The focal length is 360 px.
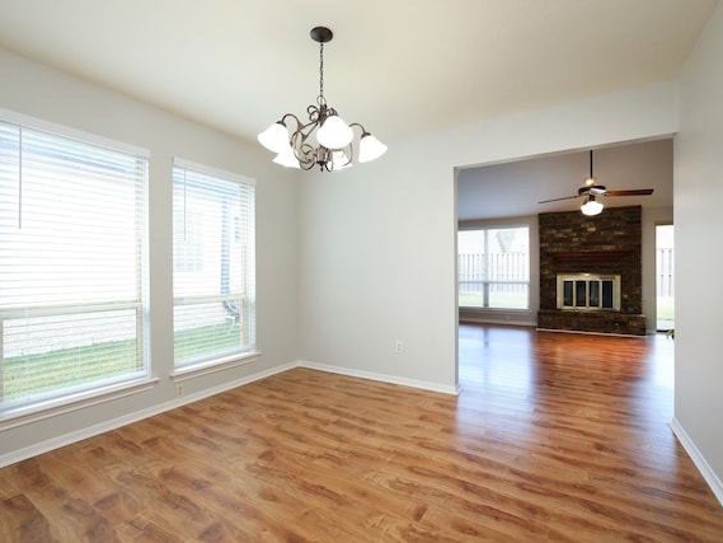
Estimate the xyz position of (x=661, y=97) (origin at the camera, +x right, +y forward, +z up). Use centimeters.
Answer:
(228, 274, 133)

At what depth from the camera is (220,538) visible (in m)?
1.63

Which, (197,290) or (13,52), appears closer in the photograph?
(13,52)

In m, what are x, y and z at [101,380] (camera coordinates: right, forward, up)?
(-2.05, 2.77, -0.86)

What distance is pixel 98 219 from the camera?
273 centimetres

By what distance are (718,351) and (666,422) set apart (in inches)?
49.7

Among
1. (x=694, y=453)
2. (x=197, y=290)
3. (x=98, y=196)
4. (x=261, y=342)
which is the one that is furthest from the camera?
(x=261, y=342)

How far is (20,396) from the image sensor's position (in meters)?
2.37

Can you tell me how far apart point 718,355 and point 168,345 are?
3.89 meters

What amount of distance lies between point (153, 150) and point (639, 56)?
3750 mm

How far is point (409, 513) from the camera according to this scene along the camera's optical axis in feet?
5.91

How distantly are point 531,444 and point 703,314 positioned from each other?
1339 mm

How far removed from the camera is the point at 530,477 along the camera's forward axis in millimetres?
2113

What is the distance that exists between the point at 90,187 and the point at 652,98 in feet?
14.3

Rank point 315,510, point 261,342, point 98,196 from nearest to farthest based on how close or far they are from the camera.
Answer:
1. point 315,510
2. point 98,196
3. point 261,342

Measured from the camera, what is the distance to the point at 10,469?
219 centimetres

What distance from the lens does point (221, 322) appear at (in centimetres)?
373

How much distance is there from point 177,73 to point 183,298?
1890 mm

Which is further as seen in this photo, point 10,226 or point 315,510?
point 10,226

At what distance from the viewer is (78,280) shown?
262 centimetres

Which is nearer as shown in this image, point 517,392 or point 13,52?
point 13,52

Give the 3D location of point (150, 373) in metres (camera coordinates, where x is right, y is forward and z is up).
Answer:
(-1.82, 3.04, -0.88)

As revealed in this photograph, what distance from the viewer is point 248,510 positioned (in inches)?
72.0
